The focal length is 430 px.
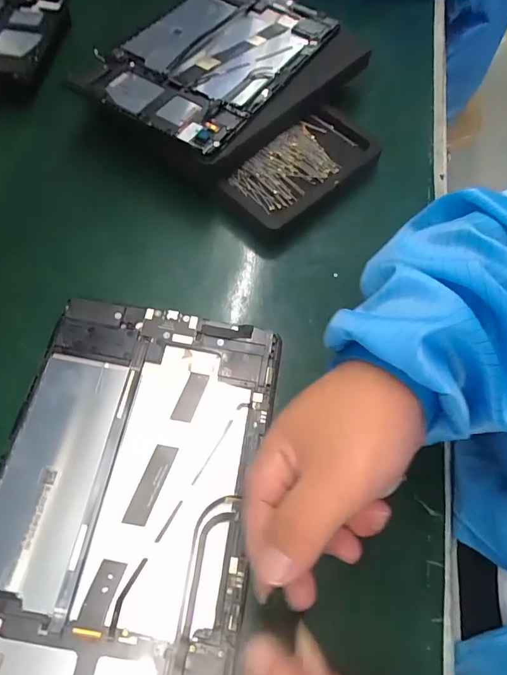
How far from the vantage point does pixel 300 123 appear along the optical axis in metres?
0.391

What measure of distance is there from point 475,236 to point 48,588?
0.288 meters

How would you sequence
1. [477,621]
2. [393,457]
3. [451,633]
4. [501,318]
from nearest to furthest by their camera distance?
[393,457], [501,318], [451,633], [477,621]

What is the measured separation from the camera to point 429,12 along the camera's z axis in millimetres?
536

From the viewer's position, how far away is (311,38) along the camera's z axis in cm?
41.0

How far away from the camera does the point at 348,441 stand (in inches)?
7.15

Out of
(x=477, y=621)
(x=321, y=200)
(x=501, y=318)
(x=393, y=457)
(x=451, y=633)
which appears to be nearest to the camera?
(x=393, y=457)

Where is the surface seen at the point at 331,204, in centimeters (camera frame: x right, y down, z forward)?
(6.6, -11.4, 36.4)

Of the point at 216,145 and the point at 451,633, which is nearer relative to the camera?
the point at 451,633

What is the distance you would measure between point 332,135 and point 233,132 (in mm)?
110

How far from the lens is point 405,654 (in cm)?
24.5

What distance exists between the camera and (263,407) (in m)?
0.278

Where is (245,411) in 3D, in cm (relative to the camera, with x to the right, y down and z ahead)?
(-0.5, 4.7, 27.7)

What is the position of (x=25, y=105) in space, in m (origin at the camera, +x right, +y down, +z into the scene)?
(-0.208, -0.212, 0.383)

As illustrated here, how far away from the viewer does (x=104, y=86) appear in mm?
352

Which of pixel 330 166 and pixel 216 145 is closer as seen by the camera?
pixel 216 145

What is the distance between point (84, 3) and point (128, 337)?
0.813m

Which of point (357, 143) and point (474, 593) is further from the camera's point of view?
point (357, 143)

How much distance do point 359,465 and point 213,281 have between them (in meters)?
0.202

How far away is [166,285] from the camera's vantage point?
1.090 feet

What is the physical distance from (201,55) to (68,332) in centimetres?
28.7

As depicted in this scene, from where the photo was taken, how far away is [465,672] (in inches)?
9.68

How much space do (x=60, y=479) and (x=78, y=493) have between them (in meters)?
0.014
